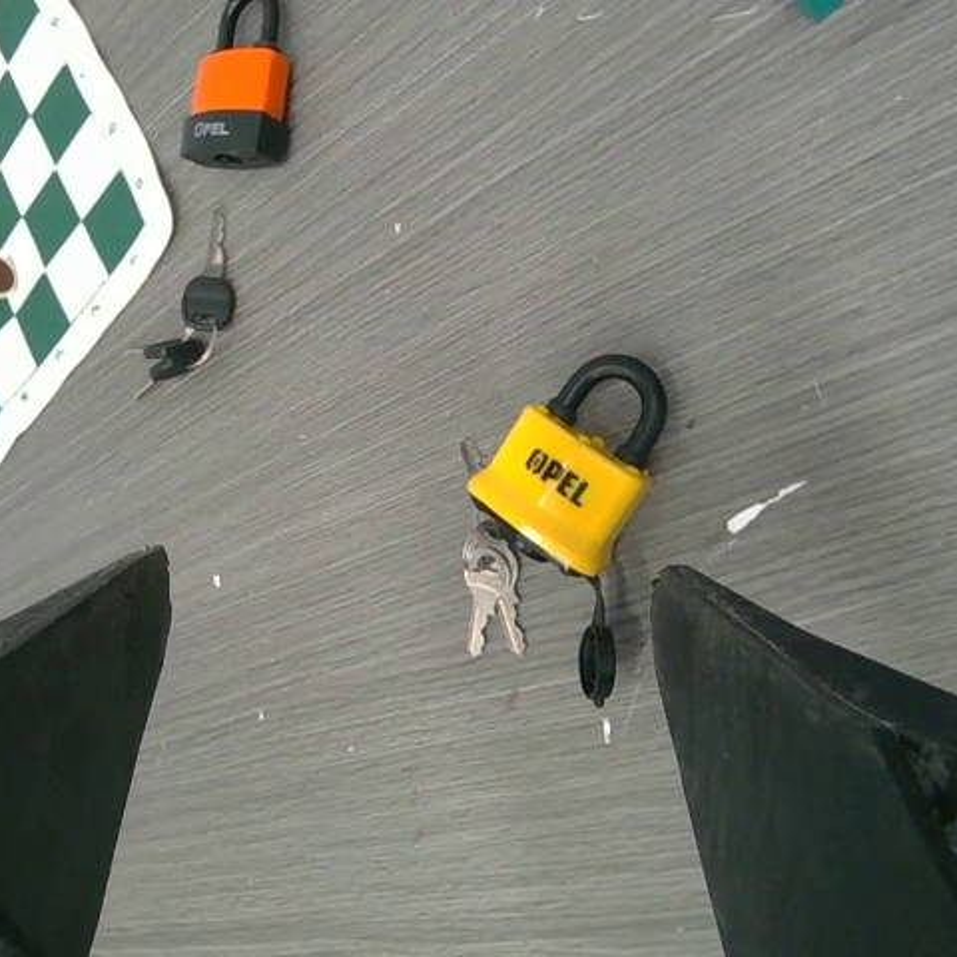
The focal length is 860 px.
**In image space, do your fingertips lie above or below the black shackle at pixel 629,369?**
Below

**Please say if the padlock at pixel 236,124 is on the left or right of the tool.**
Left

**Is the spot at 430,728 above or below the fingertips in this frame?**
Below

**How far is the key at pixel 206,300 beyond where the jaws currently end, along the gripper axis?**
About 0.213 metres

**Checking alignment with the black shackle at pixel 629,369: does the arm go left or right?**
Right

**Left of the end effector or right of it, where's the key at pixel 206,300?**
Left

